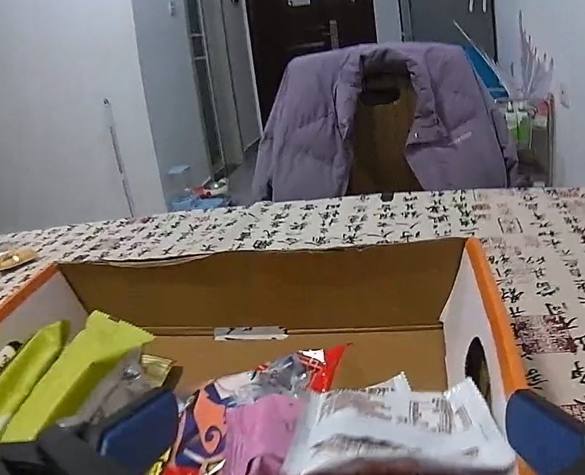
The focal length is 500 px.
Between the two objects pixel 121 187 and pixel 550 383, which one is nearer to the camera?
pixel 550 383

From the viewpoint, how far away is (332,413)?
0.189 meters

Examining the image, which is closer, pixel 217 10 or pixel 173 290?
pixel 173 290

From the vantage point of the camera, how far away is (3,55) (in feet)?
8.633

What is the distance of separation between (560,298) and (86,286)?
0.380m

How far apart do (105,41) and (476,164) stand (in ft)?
7.524

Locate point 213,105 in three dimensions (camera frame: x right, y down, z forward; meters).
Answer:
(-0.628, -1.040, 3.840)

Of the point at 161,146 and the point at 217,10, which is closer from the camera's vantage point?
the point at 161,146

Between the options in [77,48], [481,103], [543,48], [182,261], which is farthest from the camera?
[77,48]

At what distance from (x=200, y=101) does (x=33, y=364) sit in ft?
11.480

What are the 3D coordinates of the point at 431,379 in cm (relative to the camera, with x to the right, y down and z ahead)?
(8.5, 8.7, 29.3)

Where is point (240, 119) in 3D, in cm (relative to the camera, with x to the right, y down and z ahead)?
(-47.0, -104.0, 434.6)

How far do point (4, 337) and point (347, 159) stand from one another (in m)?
0.938

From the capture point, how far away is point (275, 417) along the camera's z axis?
0.197 meters

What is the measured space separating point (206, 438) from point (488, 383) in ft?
0.453

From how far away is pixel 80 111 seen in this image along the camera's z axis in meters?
2.716

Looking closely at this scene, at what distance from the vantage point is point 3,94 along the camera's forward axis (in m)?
2.729

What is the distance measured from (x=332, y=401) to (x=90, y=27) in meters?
2.903

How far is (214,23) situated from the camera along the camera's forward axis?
384.1 cm

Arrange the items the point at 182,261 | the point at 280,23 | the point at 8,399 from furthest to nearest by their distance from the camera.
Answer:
the point at 280,23
the point at 182,261
the point at 8,399

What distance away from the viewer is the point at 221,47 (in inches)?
154.31

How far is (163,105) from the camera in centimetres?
289.2

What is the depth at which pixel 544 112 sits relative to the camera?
1781mm
